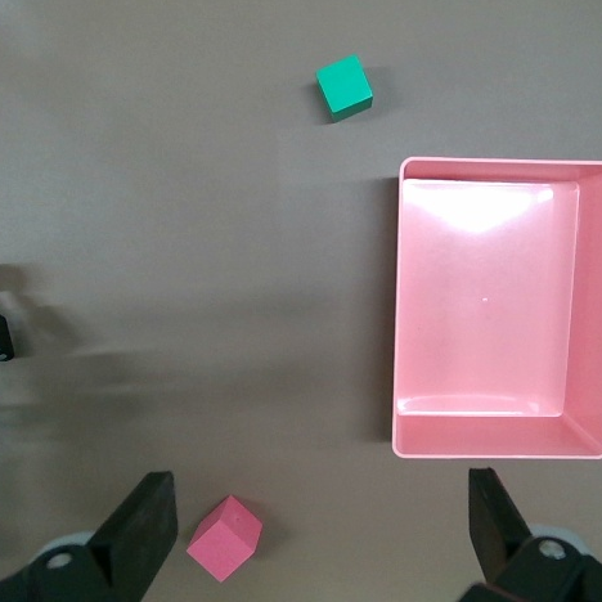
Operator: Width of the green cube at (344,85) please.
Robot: ~5.2 centimeters
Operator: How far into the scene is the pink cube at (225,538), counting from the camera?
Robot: ~60.1 centimeters
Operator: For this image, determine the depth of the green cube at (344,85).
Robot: ~54.6 centimeters
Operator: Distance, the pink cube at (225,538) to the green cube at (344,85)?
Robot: ~54.9 centimeters
